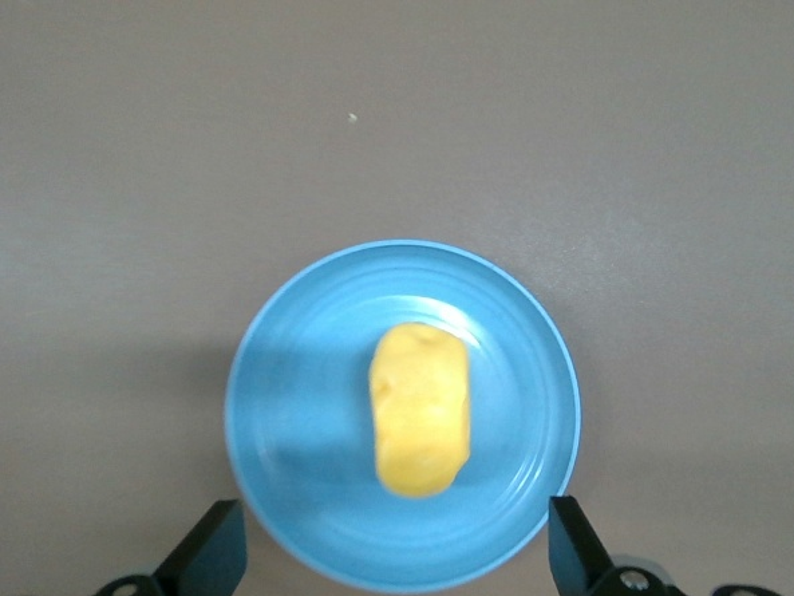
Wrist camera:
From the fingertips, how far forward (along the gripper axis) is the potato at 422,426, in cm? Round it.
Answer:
9 cm
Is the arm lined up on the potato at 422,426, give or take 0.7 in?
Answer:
Yes
